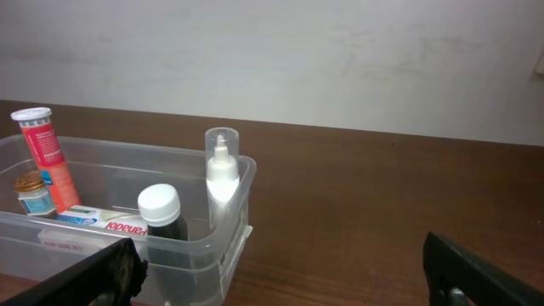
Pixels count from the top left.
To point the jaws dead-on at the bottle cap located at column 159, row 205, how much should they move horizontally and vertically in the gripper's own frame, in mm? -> 84 mm left, 53 mm down.
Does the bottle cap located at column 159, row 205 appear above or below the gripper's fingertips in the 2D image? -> Above.
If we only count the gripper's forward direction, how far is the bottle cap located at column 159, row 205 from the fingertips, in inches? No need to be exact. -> Around 4 in.
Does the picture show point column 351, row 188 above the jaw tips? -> Yes.
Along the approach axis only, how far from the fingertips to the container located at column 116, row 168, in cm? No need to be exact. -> Around 23 cm.
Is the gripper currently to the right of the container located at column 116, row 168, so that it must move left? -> Yes.
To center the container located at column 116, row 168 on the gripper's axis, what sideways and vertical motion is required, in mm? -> 193 mm left, 90 mm down.
